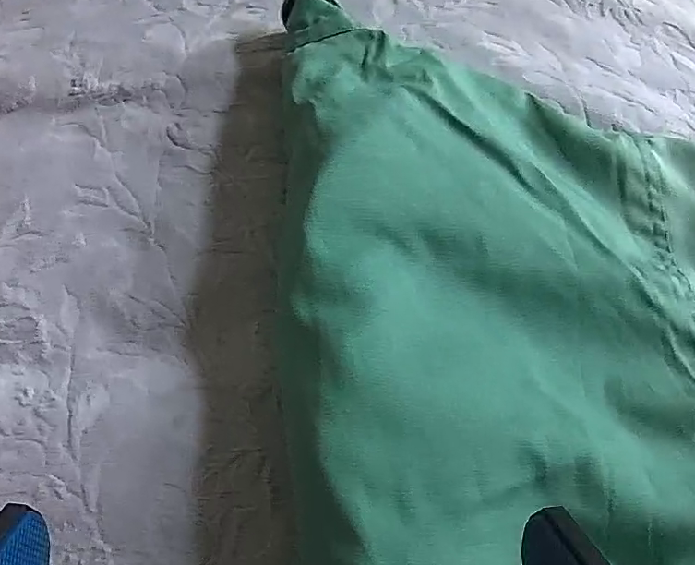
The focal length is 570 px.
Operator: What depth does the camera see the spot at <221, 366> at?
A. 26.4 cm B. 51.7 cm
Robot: A
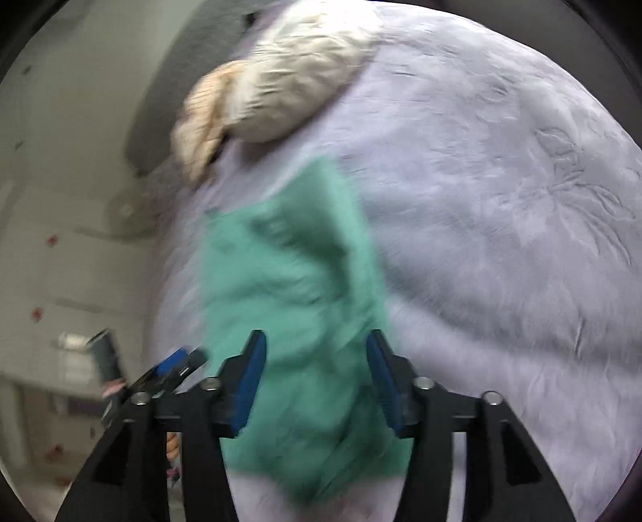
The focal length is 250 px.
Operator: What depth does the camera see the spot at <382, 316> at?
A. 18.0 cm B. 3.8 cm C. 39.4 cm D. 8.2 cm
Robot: A
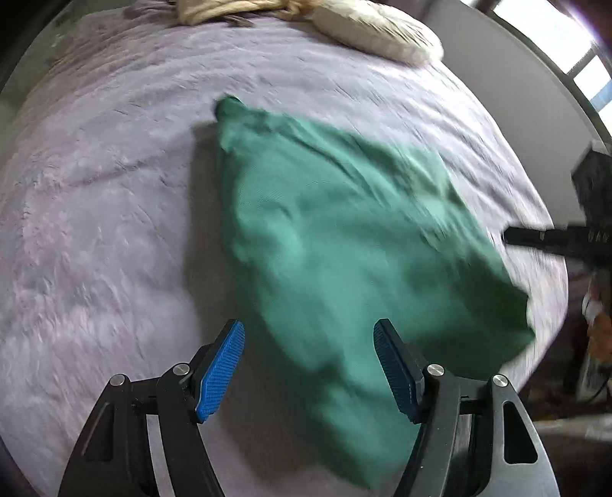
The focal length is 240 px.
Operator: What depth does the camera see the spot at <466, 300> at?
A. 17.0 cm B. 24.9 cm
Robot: A
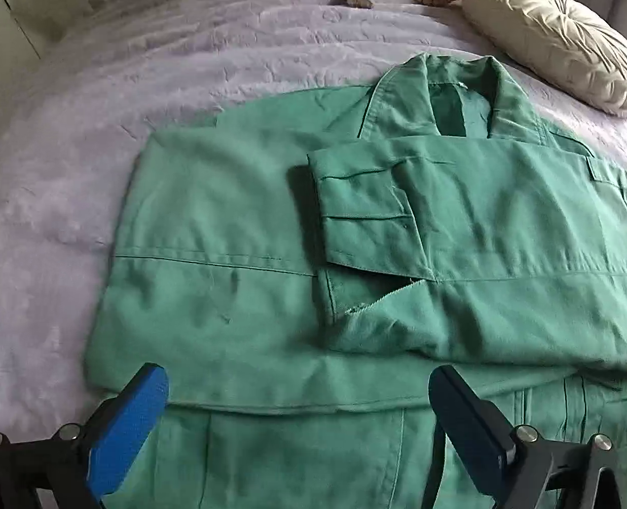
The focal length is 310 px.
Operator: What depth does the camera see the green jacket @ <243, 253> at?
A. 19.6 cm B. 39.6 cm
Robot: A
